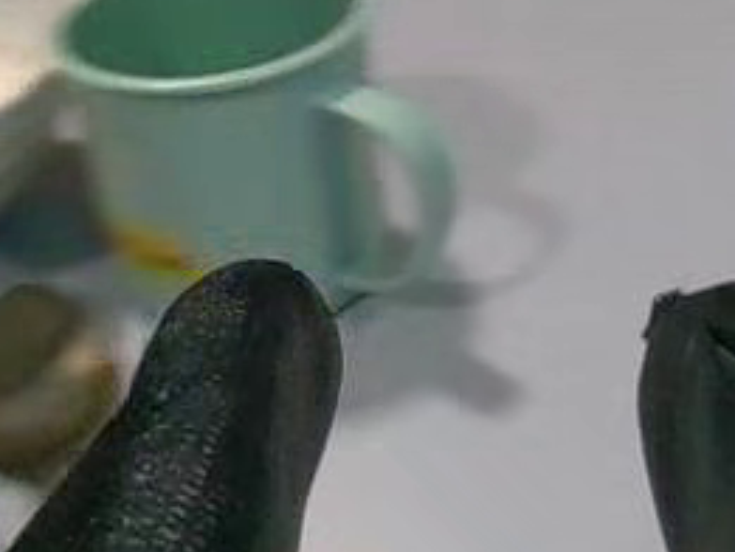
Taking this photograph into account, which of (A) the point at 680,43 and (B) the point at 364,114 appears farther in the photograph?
(A) the point at 680,43

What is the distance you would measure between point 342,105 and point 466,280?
0.08 m

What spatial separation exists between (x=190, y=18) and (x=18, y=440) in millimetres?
125

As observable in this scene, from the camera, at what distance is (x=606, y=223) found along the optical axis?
1.096 ft

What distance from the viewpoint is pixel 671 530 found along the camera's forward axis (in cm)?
9.4

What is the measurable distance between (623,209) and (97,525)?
0.29 m

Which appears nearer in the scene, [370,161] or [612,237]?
[370,161]

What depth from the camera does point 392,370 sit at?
11.53 inches

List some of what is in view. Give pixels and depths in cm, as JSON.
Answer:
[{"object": "spoon", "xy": [32, 373], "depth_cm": 28.9}]

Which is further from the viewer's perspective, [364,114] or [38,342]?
[38,342]

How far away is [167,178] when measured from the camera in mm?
271

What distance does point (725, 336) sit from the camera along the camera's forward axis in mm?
84

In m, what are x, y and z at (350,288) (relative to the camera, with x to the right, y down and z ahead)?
(-0.004, 0.004, 0.301)

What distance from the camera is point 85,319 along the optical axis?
11.96 inches

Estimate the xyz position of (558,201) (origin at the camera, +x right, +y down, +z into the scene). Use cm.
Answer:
(5.8, -2.2, 34.5)

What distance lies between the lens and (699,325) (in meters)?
0.09

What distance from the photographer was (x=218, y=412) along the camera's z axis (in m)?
0.07

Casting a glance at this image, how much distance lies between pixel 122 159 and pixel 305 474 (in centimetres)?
20.1
